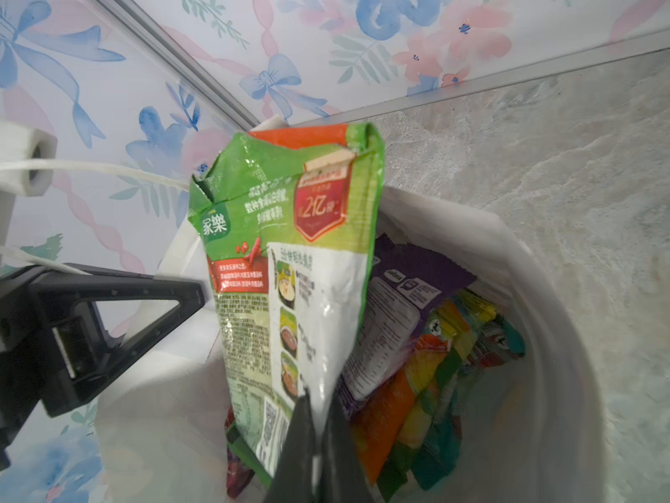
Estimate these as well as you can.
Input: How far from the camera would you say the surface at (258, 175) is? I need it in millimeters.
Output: Depth: 103 millimeters.
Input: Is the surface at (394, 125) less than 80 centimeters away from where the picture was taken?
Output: Yes
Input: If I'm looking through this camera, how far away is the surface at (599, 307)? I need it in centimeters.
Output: Roughly 26.3 centimeters.
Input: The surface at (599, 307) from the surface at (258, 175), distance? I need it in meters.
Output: Straight line: 0.316 meters.
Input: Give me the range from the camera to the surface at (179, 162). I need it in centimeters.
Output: Estimated at 53.5 centimeters.
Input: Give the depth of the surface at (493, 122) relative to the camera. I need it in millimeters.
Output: 366 millimeters.
